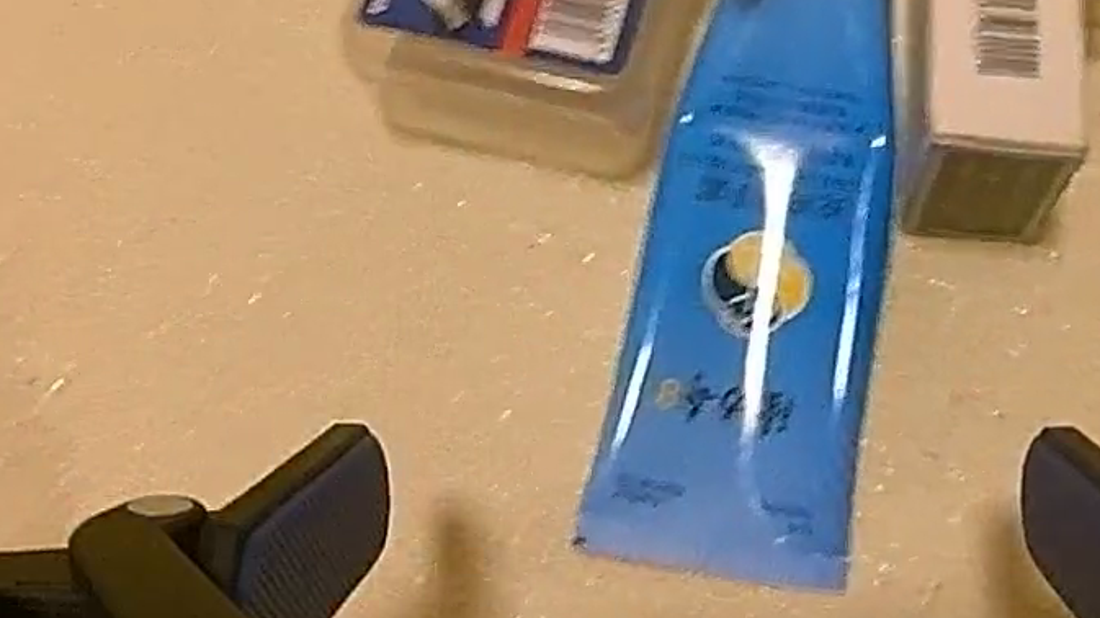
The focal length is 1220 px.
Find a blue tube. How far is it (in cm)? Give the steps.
Location: (731, 434)
Edge pixels: (658, 183), (892, 212)
Apparent size = √((892 − 658)² + (212 − 183)²) = 236 px
True size ≈ 4.2 cm
Depth = focal length × true size ÷ apparent size = 1220 × 4.2 ÷ 236 = 21.7 cm
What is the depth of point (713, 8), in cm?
22.6
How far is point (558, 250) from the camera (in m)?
0.221
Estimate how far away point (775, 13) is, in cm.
22.1
